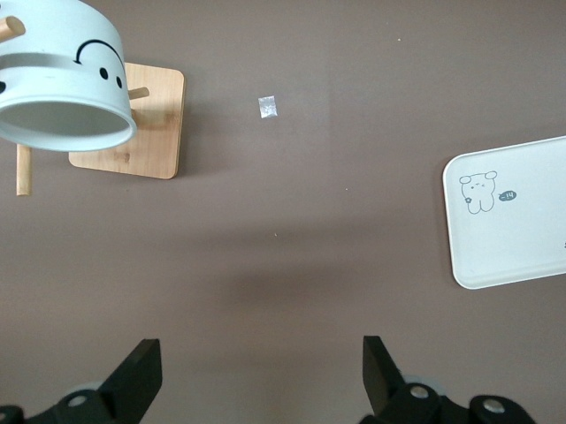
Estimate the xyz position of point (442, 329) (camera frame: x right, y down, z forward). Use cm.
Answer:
(26.2, 19.1, 56.9)

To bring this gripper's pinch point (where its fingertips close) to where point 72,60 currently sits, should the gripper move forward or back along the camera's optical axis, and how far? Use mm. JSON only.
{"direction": "forward", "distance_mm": 68}

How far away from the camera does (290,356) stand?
1.875 ft

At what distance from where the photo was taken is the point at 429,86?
0.51 m

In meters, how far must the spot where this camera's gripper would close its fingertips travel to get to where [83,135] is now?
0.26

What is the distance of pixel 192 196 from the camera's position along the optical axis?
531 millimetres

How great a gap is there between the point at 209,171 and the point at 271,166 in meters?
0.10

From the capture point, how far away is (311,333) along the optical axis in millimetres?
566

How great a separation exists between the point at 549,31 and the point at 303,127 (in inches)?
15.32

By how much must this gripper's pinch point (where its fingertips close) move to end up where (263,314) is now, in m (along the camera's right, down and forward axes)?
(-0.025, 0.100, 0.396)

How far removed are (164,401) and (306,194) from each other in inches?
16.79

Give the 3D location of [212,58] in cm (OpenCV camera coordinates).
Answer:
(-10.8, -23.2, 50.3)

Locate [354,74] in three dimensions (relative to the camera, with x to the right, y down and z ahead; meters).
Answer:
(0.102, -0.211, 0.509)

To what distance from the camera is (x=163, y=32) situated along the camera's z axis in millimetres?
496

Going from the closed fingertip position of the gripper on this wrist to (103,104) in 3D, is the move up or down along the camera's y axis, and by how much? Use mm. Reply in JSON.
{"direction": "up", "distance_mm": 141}

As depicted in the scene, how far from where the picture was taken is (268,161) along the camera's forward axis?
20.68 inches

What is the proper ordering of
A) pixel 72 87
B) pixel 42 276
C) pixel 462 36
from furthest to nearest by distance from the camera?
pixel 42 276, pixel 462 36, pixel 72 87

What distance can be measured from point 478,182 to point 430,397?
1.694ft

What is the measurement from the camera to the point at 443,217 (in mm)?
542

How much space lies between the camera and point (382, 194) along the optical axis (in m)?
0.54

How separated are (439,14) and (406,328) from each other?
48.8 cm

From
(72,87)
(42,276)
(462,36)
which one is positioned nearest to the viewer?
(72,87)

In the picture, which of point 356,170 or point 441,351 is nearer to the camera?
point 356,170

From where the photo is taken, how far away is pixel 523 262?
553 mm

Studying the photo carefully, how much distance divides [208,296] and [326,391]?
0.855 ft

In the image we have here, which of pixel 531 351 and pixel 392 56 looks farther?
pixel 531 351

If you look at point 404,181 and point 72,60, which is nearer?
point 72,60
